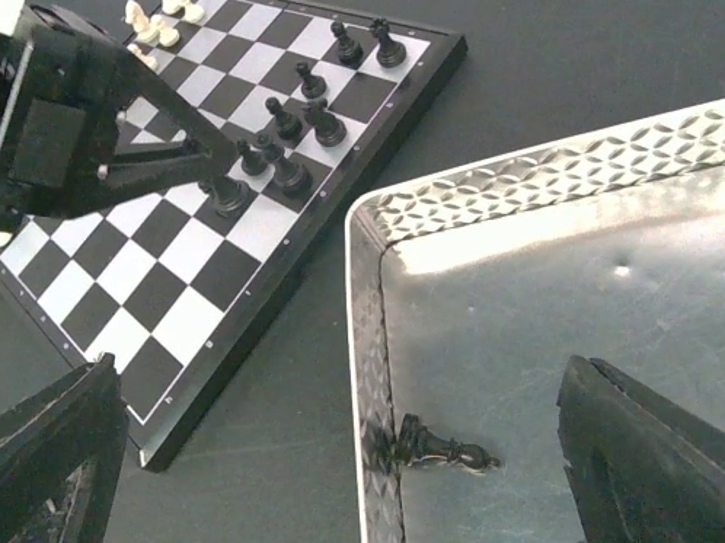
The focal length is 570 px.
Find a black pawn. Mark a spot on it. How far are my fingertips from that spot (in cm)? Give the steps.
Where the fingertips would meet: at (341, 393), depth ≈ 9.6 cm
Black pawn: at (390, 54), depth ≈ 32.9 cm
Ahead = object depth - fingertip depth = 32.9 - 9.6 = 23.3 cm
Right of the fingertips ≈ 3.5 cm
Down from the fingertips ≈ -11.4 cm
Straight-line distance = sqrt(ahead^2 + right^2 + down^2) = sqrt(23.3^2 + 3.5^2 + (-11.4)^2) = 26.2 cm
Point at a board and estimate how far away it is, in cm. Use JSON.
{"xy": [166, 284], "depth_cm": 31.1}
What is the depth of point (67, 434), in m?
0.08
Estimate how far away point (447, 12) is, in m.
0.36
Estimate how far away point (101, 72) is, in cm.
17.9
